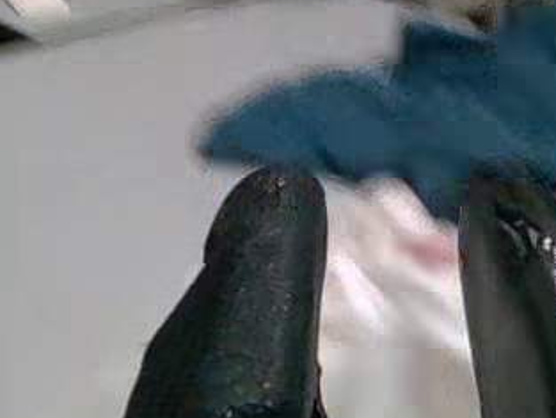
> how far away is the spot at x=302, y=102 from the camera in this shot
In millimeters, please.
515 millimetres
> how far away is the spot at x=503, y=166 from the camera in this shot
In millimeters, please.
416 millimetres
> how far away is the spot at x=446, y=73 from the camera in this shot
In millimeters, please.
545 millimetres
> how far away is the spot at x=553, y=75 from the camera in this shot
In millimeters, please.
495 millimetres
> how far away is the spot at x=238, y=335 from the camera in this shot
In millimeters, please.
66 millimetres
